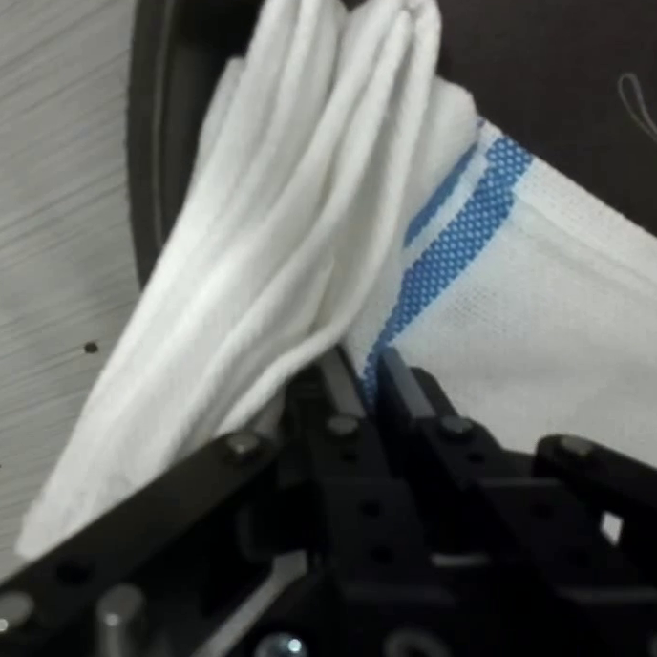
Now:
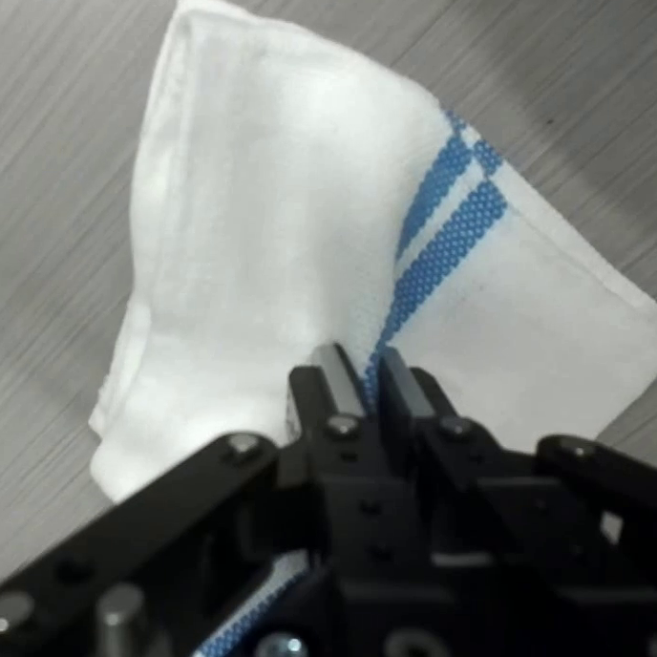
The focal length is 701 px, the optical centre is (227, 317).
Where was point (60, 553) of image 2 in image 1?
on the gripper
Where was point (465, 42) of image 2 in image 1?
hidden
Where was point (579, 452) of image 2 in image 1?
on the gripper
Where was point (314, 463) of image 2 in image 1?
on the gripper
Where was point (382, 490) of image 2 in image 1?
on the gripper
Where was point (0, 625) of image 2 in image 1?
on the gripper
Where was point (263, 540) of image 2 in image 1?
on the gripper
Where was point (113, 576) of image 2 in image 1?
on the gripper
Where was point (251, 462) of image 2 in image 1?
on the gripper
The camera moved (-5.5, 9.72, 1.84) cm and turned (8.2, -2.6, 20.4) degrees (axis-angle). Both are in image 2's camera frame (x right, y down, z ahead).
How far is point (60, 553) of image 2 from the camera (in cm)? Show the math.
Same point in image 1: it moves with the camera, so can't triangulate
Depth by eye ≈ 9.6 cm
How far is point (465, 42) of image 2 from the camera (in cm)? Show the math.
Same point in image 1: hidden, so can't triangulate
Depth by eye ≈ 17.9 cm
